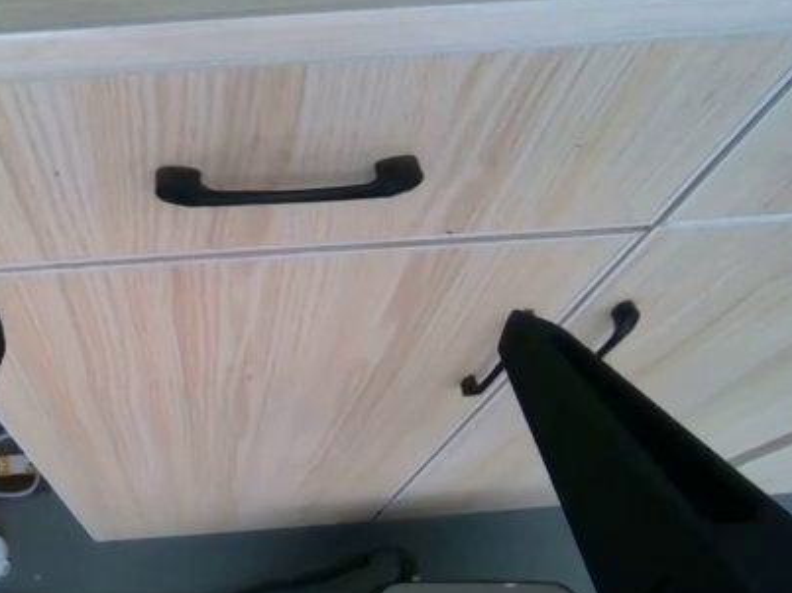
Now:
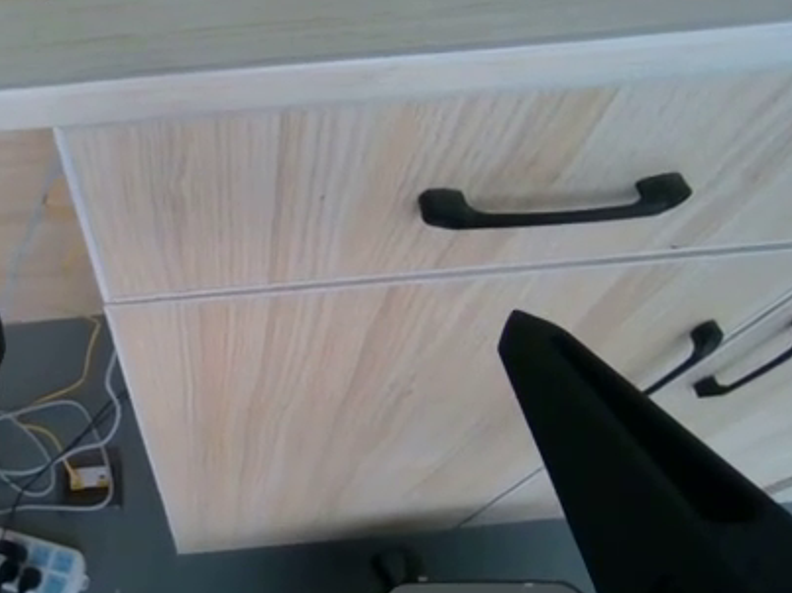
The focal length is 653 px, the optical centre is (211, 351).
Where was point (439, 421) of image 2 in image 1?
[296, 407]
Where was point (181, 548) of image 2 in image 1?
[96, 535]
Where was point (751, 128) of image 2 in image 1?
[465, 111]
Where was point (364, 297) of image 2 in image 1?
[150, 275]
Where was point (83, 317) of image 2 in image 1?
hidden
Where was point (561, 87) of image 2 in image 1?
[244, 65]
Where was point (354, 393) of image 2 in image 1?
[192, 376]
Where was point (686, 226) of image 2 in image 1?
[450, 211]
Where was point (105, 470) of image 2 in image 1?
hidden
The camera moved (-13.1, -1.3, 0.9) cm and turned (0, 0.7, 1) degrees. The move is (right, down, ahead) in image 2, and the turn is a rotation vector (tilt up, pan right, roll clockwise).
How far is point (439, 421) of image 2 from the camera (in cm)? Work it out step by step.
Same point in image 1: (296, 407)
Lens distortion: small
With the camera's turn undone = (296, 407) rotated by (0, -0.7, -1) degrees = (289, 405)
Parallax in x = 289 − 439 = -150 px
Pixels from centre = 289 − 211 = 78 px
Depth = (focal length × move right − pixels from centre × move ahead) ÷ parallax = (653 × (-13.1) − 78 × 0.9) ÷ (-150) = (-8554.3 − 70.2) ÷ (-150) = -8624.5 ÷ (-150) = 57.5 cm
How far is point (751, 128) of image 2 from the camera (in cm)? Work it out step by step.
Same point in image 1: (465, 111)
Lens distortion: small
With the camera's turn undone = (465, 111) rotated by (0, -0.7, -1) degrees = (452, 108)
Parallax in x = 452 − 751 = -299 px
Pixels from centre = 452 − 211 = 241 px
Depth = (focal length × move right − pixels from centre × move ahead) ÷ parallax = (653 × (-13.1) − 241 × 0.9) ÷ (-299) = (-8554.3 − 216.9) ÷ (-299) = -8771.2 ÷ (-299) = 29.3 cm
